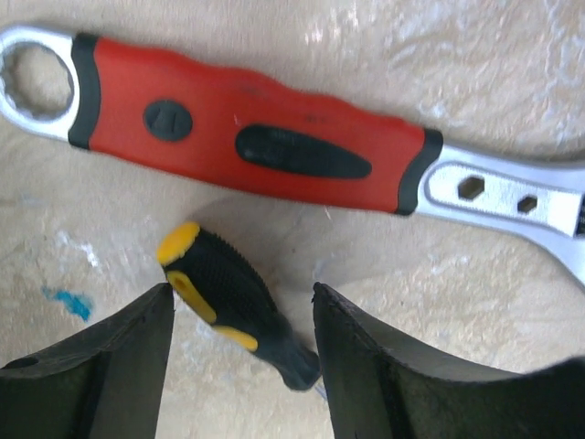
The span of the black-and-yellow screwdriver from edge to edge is 2.3 centimeters.
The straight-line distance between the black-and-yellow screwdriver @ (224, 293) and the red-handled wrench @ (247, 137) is 5.1 centimeters.
